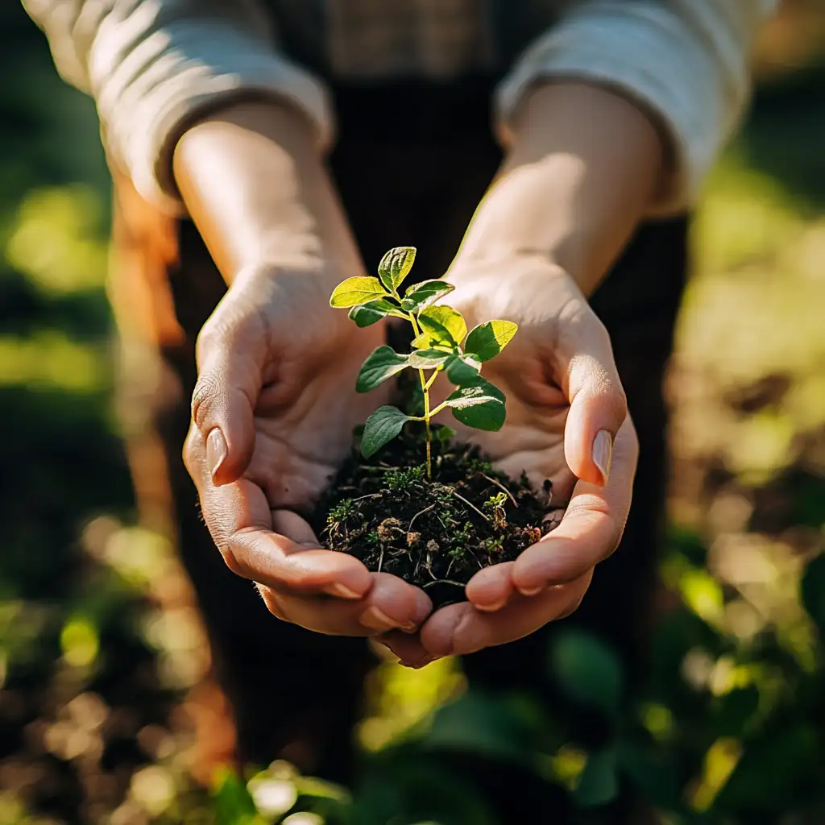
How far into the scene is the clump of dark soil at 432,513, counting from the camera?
Approximately 0.610 meters
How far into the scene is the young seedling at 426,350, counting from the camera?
Approximately 0.585 meters
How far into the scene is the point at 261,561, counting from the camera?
Approximately 0.552 meters
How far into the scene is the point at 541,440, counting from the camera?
Approximately 0.625 meters
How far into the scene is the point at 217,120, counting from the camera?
Approximately 0.696 meters
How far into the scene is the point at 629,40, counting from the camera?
Approximately 0.701 meters
